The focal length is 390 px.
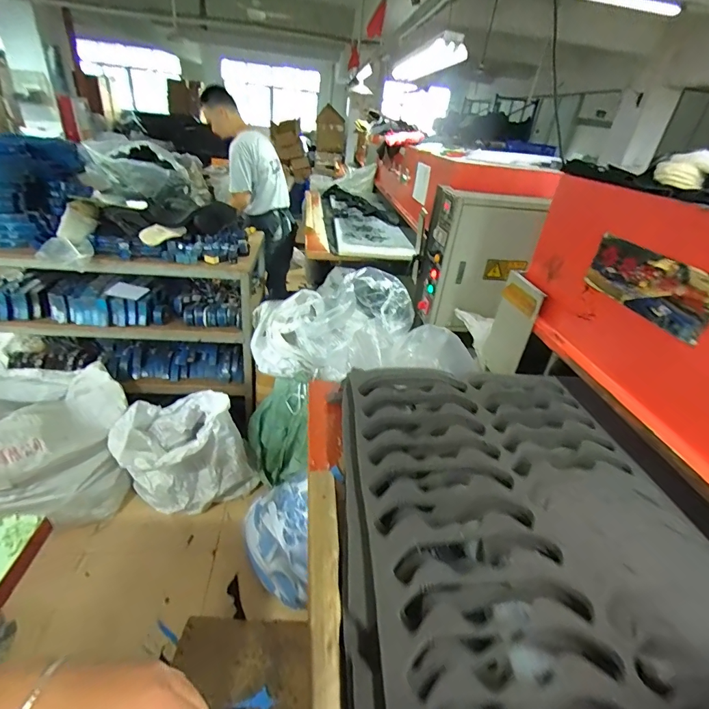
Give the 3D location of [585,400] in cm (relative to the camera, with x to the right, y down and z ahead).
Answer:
(52.7, 10.5, 88.1)

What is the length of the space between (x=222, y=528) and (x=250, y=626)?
1.524 ft

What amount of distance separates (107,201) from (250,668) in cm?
168.9

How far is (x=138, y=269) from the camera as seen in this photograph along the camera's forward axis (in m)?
1.428

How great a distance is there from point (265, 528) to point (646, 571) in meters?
1.170

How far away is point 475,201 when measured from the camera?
1.295 m

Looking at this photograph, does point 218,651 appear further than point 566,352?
Yes

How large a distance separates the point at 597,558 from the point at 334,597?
0.342 metres

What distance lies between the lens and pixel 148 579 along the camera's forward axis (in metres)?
1.446

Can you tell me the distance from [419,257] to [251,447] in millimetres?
1126

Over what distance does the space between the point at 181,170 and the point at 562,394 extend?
2.341 m

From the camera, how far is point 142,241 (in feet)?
4.655

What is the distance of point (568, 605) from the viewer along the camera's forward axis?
1.476 feet

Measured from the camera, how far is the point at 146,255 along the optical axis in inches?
56.38

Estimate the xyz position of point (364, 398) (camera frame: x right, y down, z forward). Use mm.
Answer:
(20, 89, 778)

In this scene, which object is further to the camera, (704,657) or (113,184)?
(113,184)

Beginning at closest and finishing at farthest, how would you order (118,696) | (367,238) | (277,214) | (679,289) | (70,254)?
1. (118,696)
2. (679,289)
3. (70,254)
4. (367,238)
5. (277,214)

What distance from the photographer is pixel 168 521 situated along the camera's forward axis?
164.5cm

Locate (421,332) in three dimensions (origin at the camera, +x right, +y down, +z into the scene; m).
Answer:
(0.198, -0.066, 1.146)

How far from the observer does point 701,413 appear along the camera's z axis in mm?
571

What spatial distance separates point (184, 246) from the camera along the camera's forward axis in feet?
4.965

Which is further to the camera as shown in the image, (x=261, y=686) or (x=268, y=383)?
(x=268, y=383)

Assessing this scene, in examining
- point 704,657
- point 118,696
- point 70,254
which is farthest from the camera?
point 70,254
